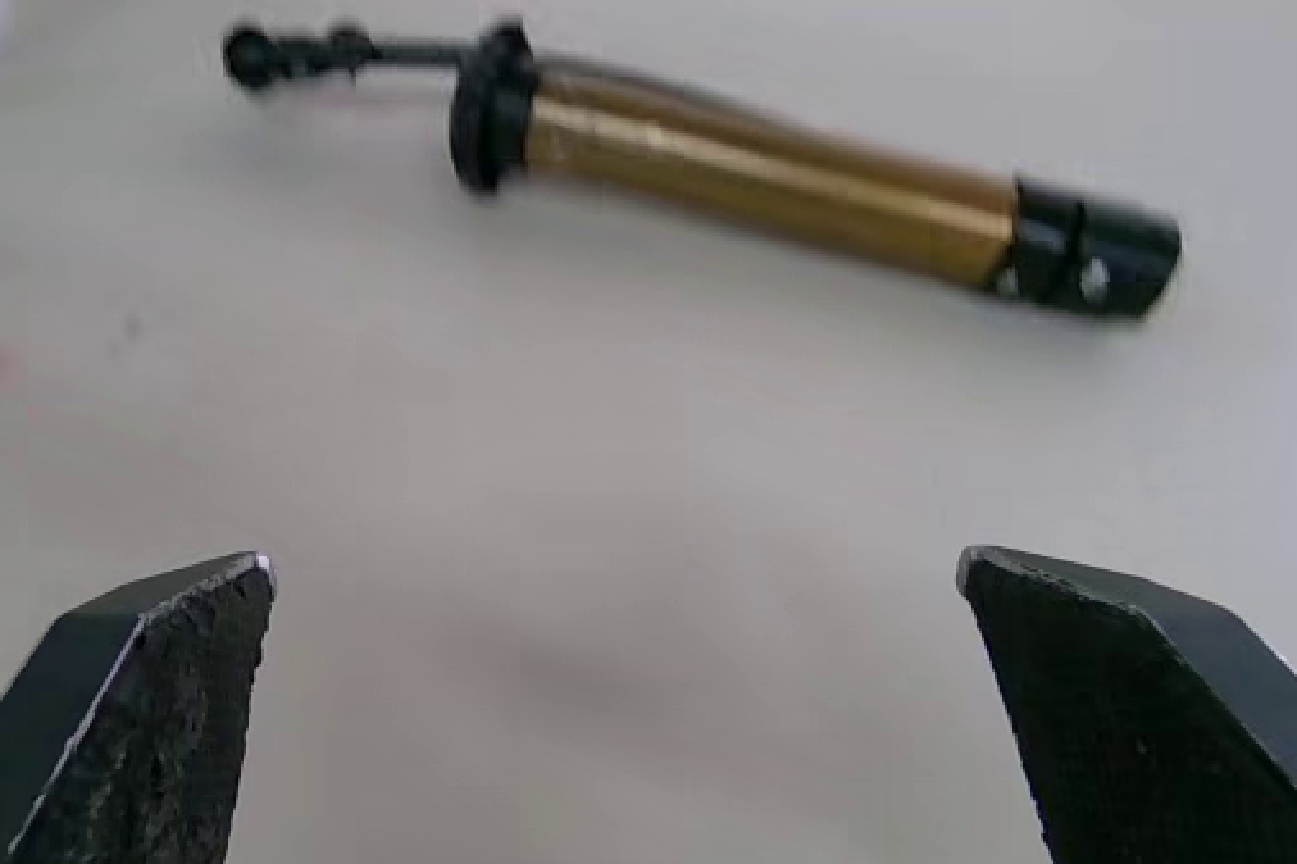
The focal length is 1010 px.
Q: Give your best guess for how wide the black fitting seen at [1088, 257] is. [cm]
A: about 2.7 cm
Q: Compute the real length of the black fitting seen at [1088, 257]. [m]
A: about 0.041 m
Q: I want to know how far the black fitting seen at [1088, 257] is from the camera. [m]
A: about 0.253 m
